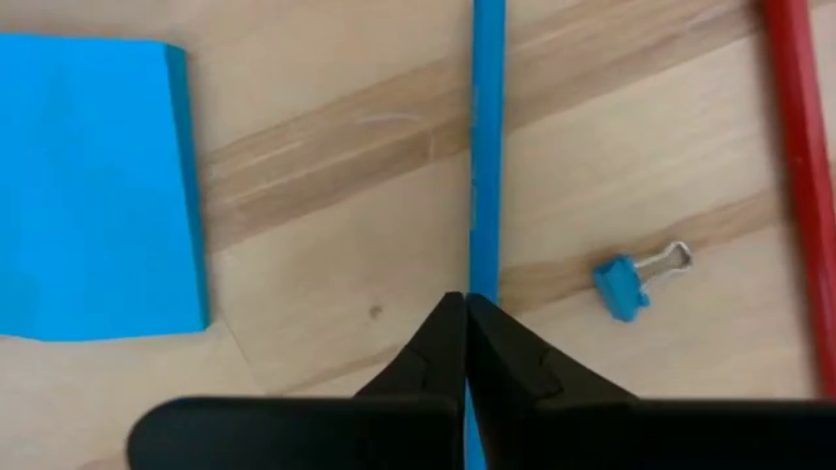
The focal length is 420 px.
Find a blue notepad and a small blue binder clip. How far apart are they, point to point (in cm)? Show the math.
Blue notepad: pixel (102, 269), depth ~ 10.9 cm
Small blue binder clip: pixel (619, 285), depth ~ 10.8 cm
Gap across the image ~ 13.4 cm
Depth gap = 10.9 - 10.8 = 0.1 cm
Distance = sqrt(gap across the image**2 + depth gap**2) = sqrt(13.4**2 + 0.1**2) = 13.4 cm
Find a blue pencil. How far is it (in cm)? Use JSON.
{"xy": [486, 115], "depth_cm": 10.2}
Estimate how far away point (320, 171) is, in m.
0.11
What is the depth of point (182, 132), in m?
0.10
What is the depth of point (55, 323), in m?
0.11
